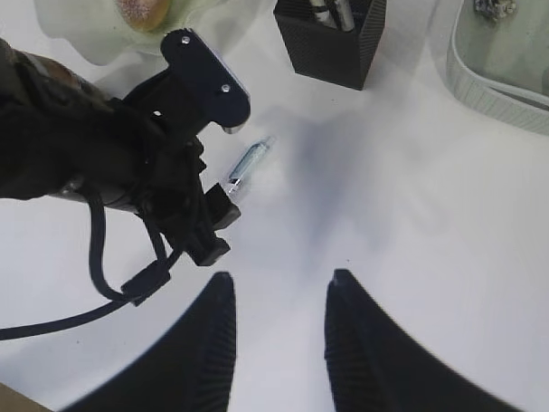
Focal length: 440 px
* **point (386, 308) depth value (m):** 0.40
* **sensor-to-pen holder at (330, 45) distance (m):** 0.36
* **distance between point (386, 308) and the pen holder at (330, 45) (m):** 0.23
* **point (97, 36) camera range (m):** 0.48
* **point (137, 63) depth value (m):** 0.49
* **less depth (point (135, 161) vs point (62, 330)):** point (135, 161)
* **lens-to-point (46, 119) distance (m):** 0.20
